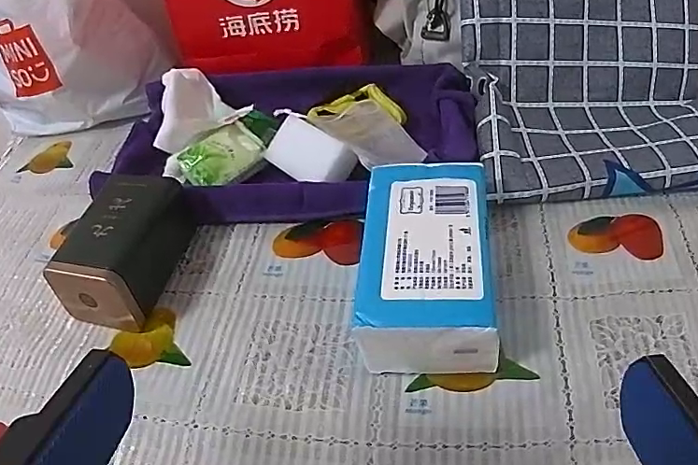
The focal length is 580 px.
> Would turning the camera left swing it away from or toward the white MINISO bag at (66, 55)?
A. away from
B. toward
B.
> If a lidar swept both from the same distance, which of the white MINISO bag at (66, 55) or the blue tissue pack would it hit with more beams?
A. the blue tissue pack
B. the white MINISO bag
B.
